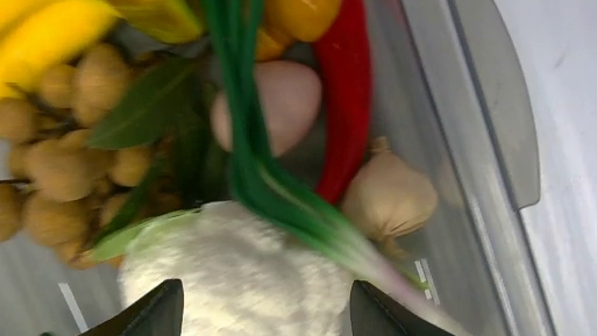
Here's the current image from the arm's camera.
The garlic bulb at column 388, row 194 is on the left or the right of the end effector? Right
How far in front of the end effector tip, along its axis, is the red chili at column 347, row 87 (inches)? Approx. 4.5 in
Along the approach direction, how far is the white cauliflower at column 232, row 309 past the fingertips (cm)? Approx. 2.2 cm
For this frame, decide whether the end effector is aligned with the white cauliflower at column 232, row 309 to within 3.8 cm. No
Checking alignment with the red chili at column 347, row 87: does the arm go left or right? Right
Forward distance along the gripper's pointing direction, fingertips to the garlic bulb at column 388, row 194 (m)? Approx. 0.074 m
